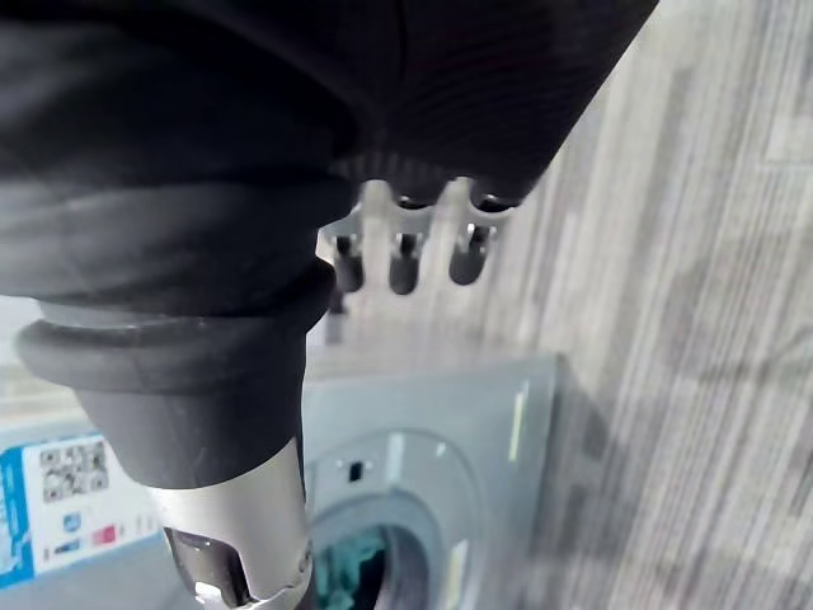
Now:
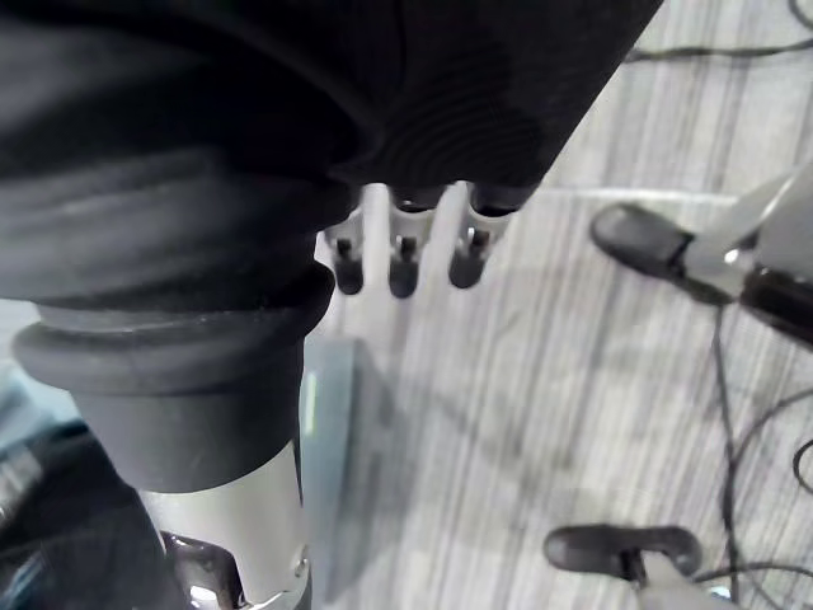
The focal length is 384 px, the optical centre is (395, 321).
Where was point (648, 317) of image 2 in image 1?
out of view
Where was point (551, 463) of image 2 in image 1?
out of view
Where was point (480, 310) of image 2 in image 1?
[739, 327]
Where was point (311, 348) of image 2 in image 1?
[523, 368]
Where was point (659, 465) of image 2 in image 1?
out of view
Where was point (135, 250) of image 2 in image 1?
on the gripper
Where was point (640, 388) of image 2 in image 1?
out of view
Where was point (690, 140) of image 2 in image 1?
out of view
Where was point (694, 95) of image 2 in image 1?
out of view
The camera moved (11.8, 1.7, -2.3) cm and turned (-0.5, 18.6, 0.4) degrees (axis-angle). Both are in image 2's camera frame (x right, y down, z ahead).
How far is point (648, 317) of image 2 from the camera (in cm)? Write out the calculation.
In image 1: out of view, so can't triangulate
Estimated depth: about 51.5 cm
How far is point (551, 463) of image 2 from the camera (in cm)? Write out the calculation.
In image 1: out of view, so can't triangulate
Estimated depth: about 58.1 cm
